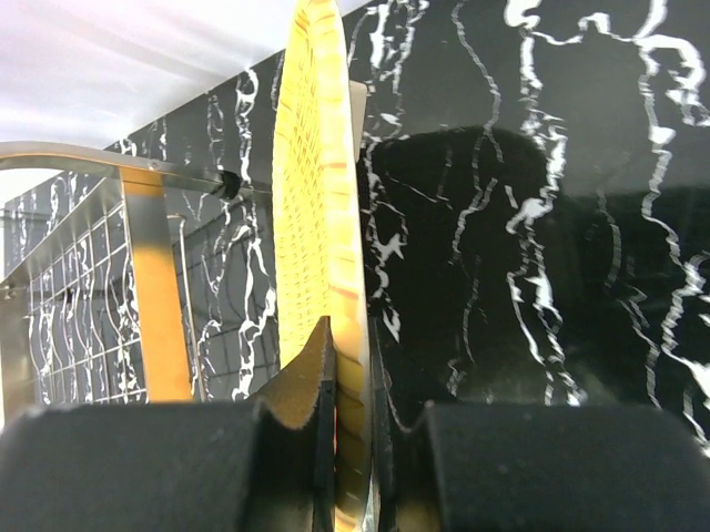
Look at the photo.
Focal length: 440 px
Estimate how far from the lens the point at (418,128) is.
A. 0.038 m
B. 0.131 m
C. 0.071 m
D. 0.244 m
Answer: D. 0.244 m
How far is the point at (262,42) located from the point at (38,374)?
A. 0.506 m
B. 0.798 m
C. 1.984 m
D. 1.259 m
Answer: A. 0.506 m
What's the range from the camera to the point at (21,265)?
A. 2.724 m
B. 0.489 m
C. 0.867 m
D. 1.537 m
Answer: B. 0.489 m
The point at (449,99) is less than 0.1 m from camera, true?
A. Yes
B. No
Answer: B. No
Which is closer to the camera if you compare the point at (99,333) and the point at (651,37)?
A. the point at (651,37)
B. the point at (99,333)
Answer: A. the point at (651,37)
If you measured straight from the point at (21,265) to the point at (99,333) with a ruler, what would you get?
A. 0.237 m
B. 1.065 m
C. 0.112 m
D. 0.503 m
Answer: C. 0.112 m
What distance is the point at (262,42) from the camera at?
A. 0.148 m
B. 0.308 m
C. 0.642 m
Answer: B. 0.308 m
